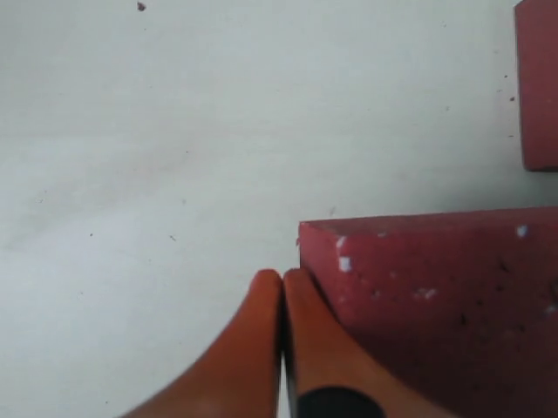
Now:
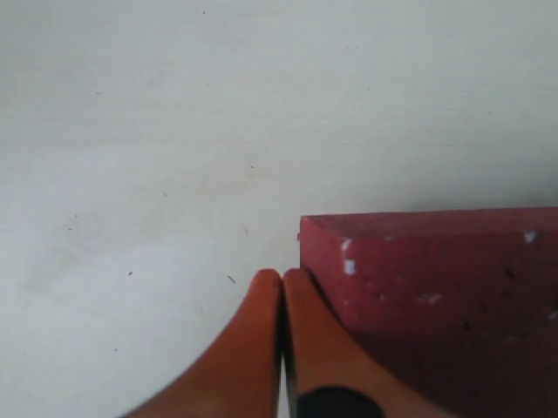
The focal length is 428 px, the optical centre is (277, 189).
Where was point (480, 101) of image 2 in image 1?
[368, 97]
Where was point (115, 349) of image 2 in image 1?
[80, 294]
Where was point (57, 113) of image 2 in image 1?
[25, 107]
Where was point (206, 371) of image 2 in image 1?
on the gripper
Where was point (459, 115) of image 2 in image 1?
[351, 108]
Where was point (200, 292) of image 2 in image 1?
[148, 248]
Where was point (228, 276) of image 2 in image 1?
[171, 236]
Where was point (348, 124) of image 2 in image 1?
[265, 115]
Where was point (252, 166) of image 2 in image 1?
[188, 149]
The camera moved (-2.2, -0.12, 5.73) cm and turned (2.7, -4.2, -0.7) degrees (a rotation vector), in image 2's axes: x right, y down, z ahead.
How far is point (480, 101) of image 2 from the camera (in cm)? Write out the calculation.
In image 1: (368, 97)
Lens distortion: small
Without the rotation = (368, 97) rotated by (-2.7, 4.2, 0.7) degrees = (401, 118)
Disparity in x = 401 - 480 = -79 px
Pixels from centre = 401 - 277 = 124 px
Depth = (focal length * move right - pixels from centre * move ahead) / disparity = (428 * (-2.2) - 124 * 5.73) / (-79) = (-941.6 - 710.52) / (-79) = -1652.12 / (-79) = 20.9 cm
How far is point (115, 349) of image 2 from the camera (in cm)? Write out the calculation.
In image 1: (80, 294)
Lens distortion: small
Without the rotation = (80, 294) rotated by (-2.7, 4.2, 0.7) degrees = (113, 310)
Disparity in y = 310 - 349 = -39 px
Pixels from centre = 310 - 189 = 121 px
Depth = (focal length * move down - pixels from centre * move ahead) / disparity = (428 * (-0.12) - 121 * 5.73) / (-39) = (-51.36 - 693.33) / (-39) = -744.69 / (-39) = 19.1 cm
